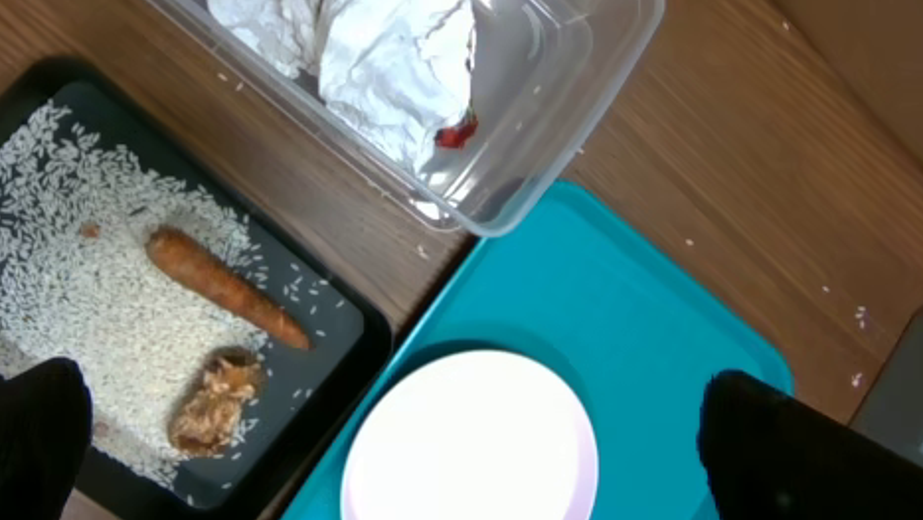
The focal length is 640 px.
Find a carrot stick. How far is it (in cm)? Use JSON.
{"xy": [182, 258], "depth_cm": 38.4}
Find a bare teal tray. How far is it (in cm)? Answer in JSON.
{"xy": [568, 295], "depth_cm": 47.5}
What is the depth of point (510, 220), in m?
0.349
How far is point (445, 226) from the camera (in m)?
0.452
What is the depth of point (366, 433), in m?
0.425
